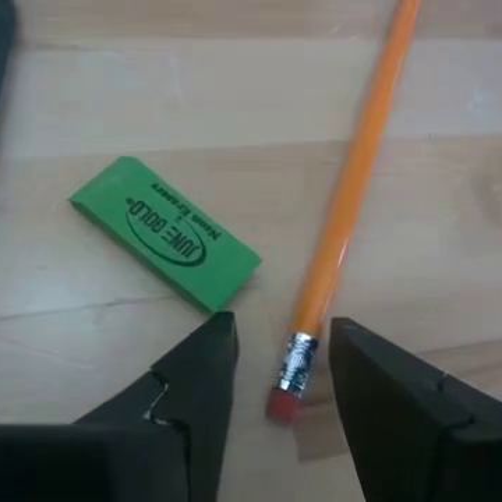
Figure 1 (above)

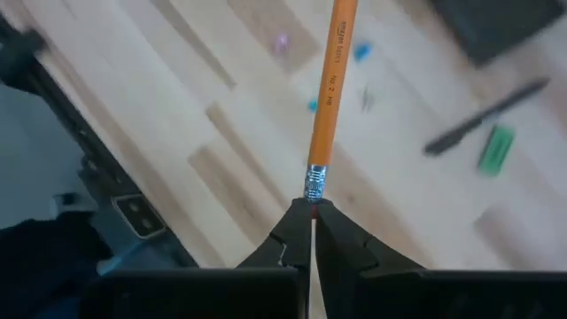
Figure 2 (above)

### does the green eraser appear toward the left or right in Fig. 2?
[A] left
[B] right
[B]

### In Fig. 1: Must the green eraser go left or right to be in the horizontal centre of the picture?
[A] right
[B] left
[A]

